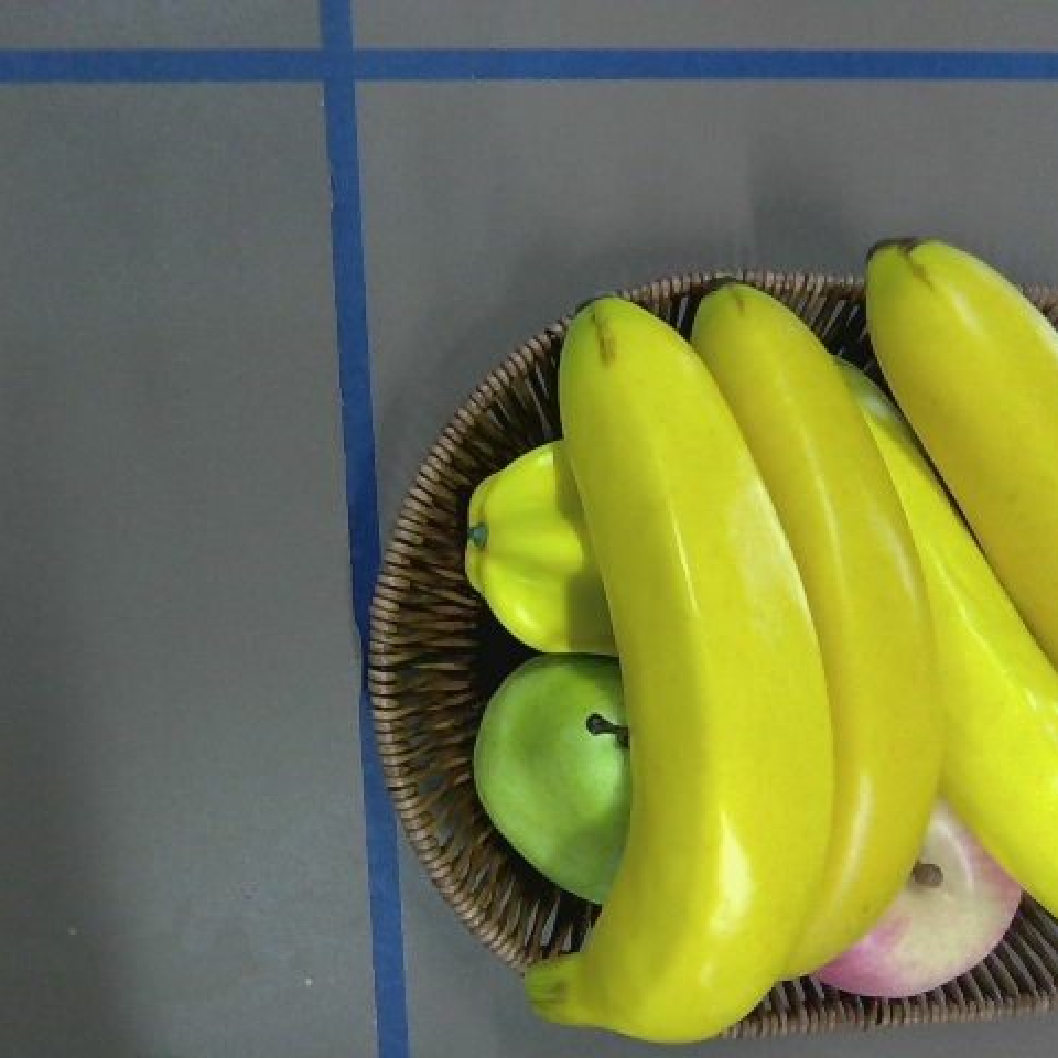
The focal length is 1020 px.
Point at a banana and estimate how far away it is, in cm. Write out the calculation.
Location: (776, 375)
Edge pixels: (785, 307), (877, 917)
Apparent size = √((877 − 785)² + (917 − 307)²) = 617 px
Physical size ≈ 15.4 cm
Distance = focal length × physical size / apparent size = 1020 × 15.4 / 617 = 25.5 cm
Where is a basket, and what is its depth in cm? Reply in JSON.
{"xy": [439, 651], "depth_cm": 31.4}
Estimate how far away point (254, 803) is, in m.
0.329
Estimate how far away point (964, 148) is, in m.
0.358
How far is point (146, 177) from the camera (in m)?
0.318
